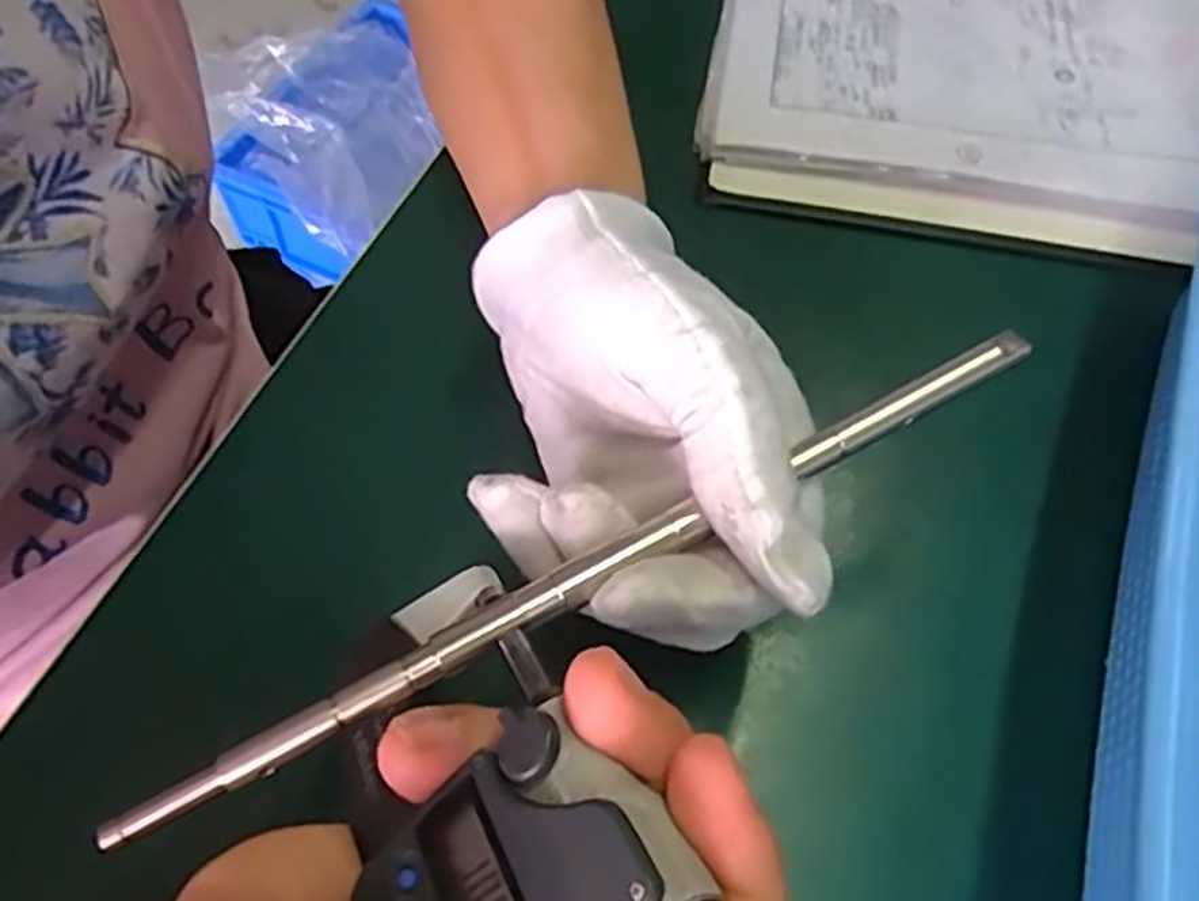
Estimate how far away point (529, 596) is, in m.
0.190
